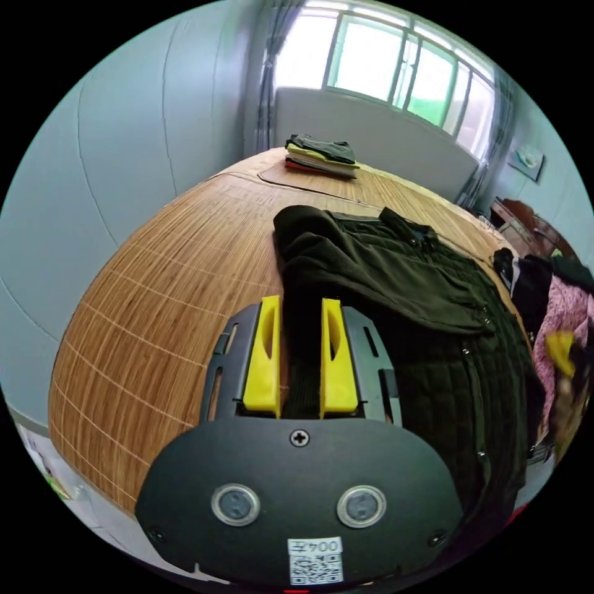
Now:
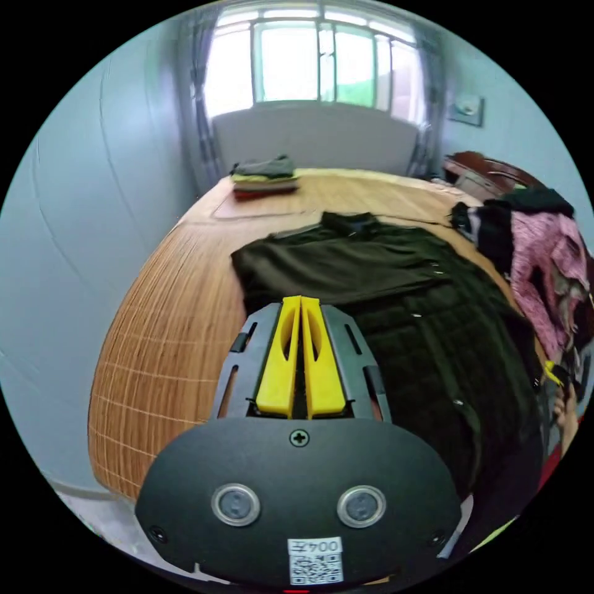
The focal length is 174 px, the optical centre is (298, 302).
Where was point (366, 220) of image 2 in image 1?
[426, 233]
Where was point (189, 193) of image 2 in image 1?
[233, 155]
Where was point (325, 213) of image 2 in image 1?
[385, 209]
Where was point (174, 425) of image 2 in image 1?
[153, 414]
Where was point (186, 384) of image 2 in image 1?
[181, 364]
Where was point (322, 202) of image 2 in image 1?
[379, 199]
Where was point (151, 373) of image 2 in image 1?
[138, 335]
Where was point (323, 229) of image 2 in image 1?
[382, 225]
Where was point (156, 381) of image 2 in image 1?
[142, 348]
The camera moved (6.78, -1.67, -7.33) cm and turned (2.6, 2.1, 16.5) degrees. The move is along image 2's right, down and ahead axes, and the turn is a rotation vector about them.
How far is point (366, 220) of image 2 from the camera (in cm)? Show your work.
Match in image 1: (426, 233)
Lens distortion: too large to triangulate
Estimated depth: about 49.4 cm
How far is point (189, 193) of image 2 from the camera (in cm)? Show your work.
Match in image 1: (233, 155)
Lens distortion: too large to triangulate
Estimated depth: about 151.2 cm
